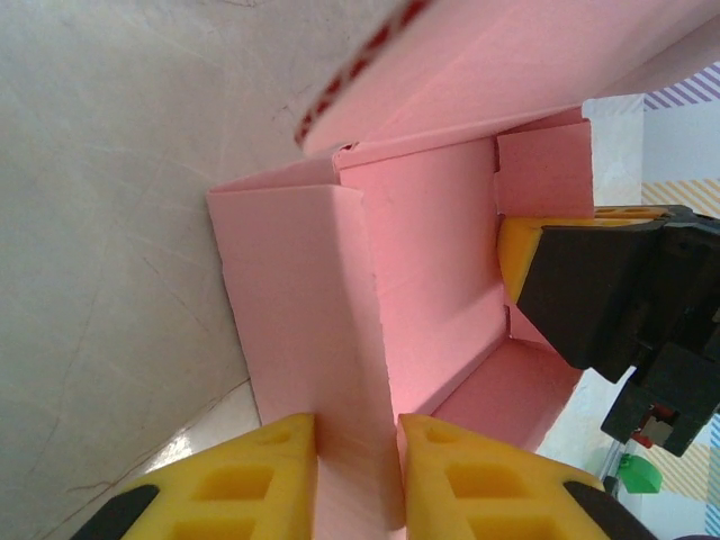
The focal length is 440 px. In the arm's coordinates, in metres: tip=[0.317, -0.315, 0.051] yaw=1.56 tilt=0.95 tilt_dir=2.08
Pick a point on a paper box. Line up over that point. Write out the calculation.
Paper box: at (363, 281)
Where the gripper would land: (263, 407)
Gap right in the image ≈ -0.013 m (as if seen from straight overhead; perspective puts the point's pixel right of the landing spot)
Gap up in the image ≈ 0.035 m
Image right, in the arm's axes = (cos(yaw), sin(yaw)) = (cos(1.56), sin(1.56)) = (0.011, 1.000)
Image up, in the arm's axes = (-sin(yaw), cos(yaw)) = (-1.000, 0.011)
Move = gap right · image right + gap up · image up = -0.013 · (0.011, 1.000) + 0.035 · (-1.000, 0.011) = (-0.035, -0.013) m
New position = tip + move = (0.317, -0.315) + (-0.035, -0.013) = (0.282, -0.328) m
Length of the move = √((-0.035)² + (-0.013)²) = 0.037 m
Lined up before moving (within 0.02 m)? 0.037 ≥ 0.02, so no
